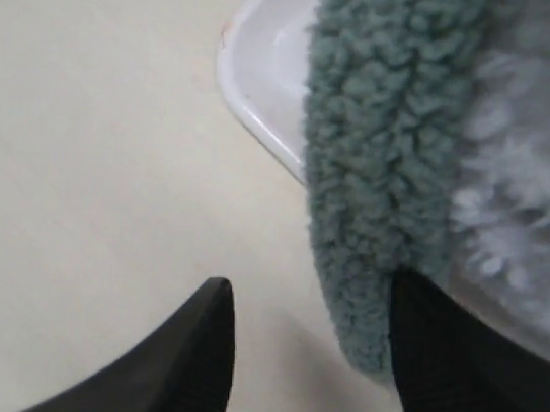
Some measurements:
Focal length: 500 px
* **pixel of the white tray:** x=263, y=62
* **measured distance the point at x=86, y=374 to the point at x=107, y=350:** 12 mm
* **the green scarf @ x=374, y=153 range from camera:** 99 mm
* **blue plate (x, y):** can't see any blue plate
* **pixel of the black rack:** not in view
